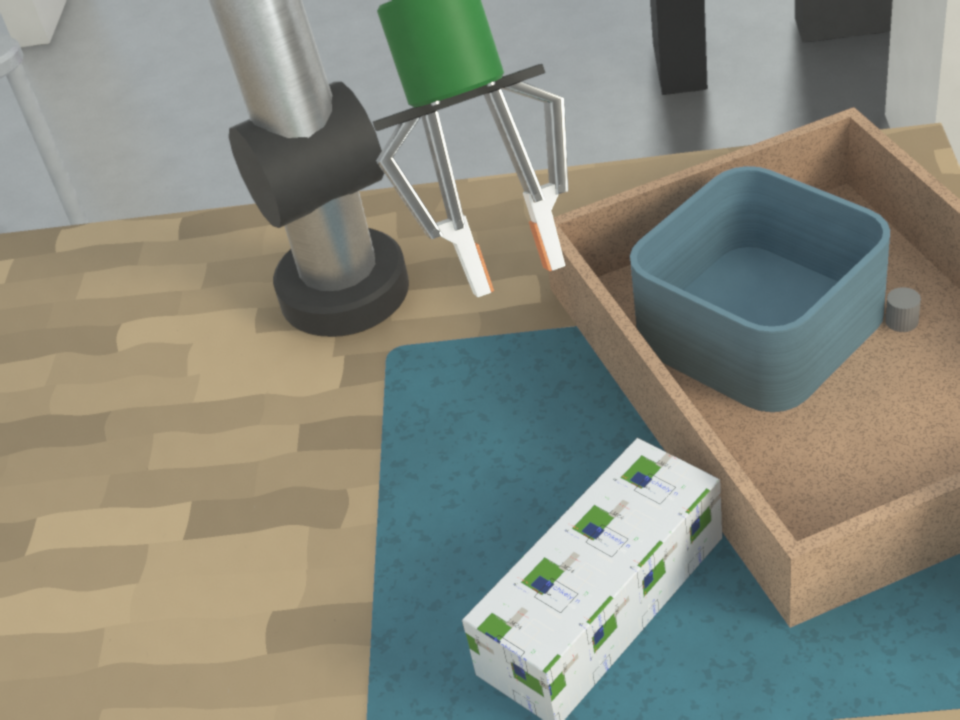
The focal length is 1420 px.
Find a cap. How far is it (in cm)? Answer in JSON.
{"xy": [902, 309], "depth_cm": 112.3}
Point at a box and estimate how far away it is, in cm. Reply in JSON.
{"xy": [594, 580], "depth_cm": 93.0}
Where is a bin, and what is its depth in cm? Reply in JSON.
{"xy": [762, 278], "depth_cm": 120.4}
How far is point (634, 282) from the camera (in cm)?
112.2
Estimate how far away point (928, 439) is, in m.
1.06
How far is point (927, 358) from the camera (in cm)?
111.5
